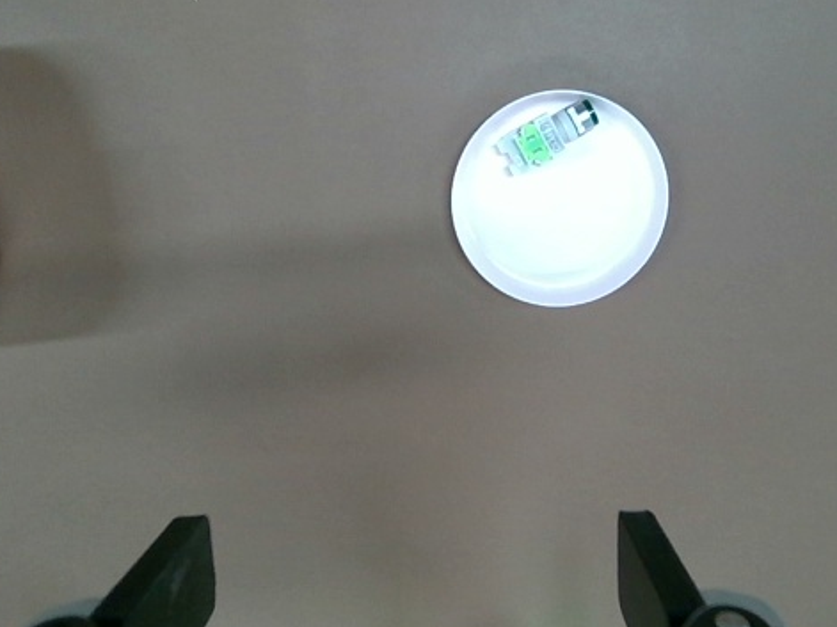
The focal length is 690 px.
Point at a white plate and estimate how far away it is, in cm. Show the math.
Pixel: (560, 233)
Edge pixels: (452, 198), (667, 198)
Apparent size = 667 − 452 = 215 px
Physical size ≈ 18.4 cm
Distance from the camera = focal length × physical size / apparent size = 690 × 18.4 / 215 = 59.1 cm
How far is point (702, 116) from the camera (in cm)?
58.5
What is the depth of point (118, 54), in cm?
58.0
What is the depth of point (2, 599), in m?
0.69
